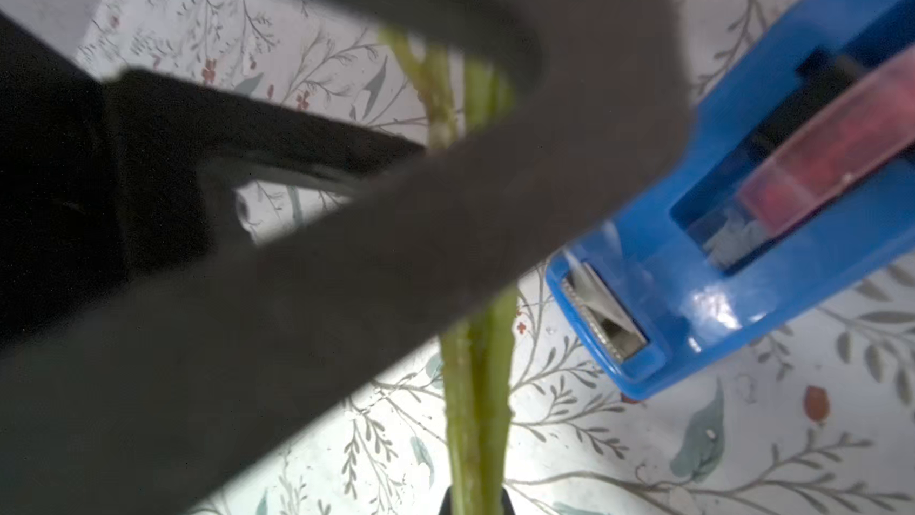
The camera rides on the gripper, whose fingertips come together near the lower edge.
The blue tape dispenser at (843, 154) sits 10.7cm from the gripper's fingertips.
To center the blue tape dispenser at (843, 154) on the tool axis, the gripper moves 6.9cm to the right and 8.0cm up.
